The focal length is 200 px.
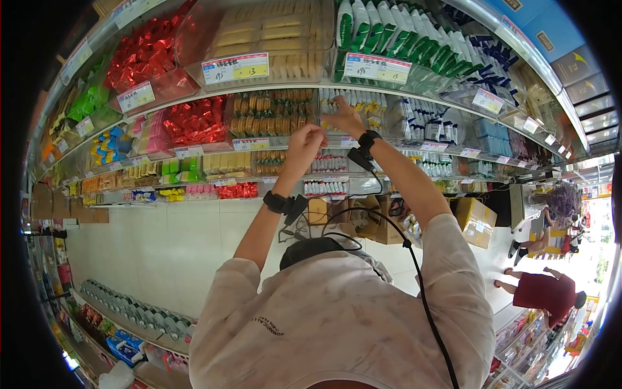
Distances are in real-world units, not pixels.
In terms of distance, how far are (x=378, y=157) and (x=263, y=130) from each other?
0.312 m

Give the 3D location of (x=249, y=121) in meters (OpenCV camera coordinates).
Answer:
(-0.205, -0.211, 0.482)

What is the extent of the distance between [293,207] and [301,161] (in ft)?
0.336

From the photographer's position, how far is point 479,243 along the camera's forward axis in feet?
3.812

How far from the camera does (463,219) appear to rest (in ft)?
3.734

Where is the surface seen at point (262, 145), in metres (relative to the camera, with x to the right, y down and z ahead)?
(-0.174, -0.149, 0.521)

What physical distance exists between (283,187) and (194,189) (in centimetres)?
90.4

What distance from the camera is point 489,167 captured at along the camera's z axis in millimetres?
987

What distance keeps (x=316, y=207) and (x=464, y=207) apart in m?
1.059

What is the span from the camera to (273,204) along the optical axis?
15.58 inches

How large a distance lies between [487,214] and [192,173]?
1.898 meters

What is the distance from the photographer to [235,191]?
3.312 ft

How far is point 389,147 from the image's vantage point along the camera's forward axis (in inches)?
15.96

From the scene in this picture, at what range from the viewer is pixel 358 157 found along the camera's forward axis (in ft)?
1.533

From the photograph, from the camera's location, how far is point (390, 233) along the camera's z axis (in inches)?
45.53

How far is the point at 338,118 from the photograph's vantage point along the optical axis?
0.479 meters

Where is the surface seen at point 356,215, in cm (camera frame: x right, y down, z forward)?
(22.0, 11.5, 140.1)
